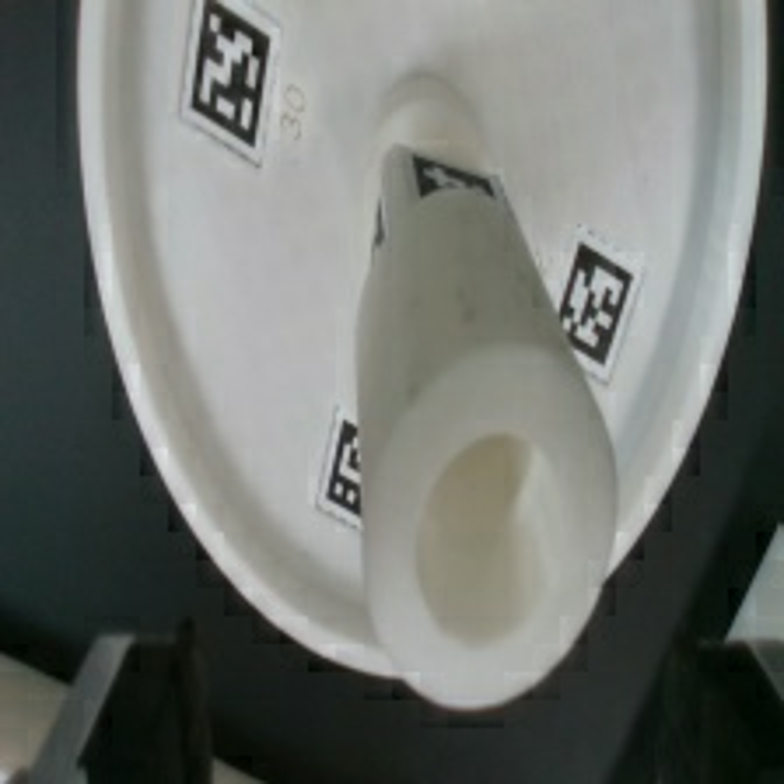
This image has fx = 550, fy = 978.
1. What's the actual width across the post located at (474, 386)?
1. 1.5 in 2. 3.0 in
1
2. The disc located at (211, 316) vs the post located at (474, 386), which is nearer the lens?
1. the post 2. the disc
1
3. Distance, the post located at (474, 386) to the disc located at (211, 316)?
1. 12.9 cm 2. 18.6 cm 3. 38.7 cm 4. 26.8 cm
1
